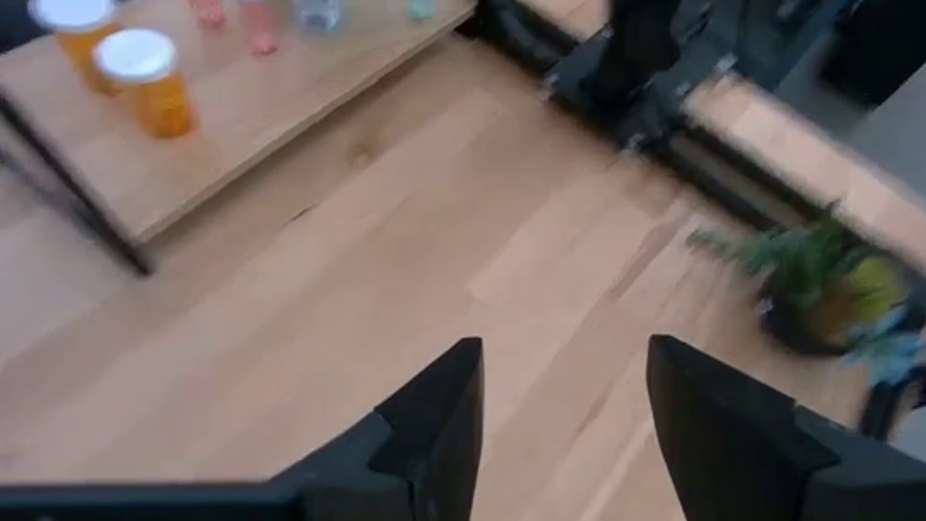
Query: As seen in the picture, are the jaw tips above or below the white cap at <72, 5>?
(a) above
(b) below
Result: (b) below
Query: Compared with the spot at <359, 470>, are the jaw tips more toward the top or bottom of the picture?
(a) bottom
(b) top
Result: (b) top
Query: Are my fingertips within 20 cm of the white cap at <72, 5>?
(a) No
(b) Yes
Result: (a) No
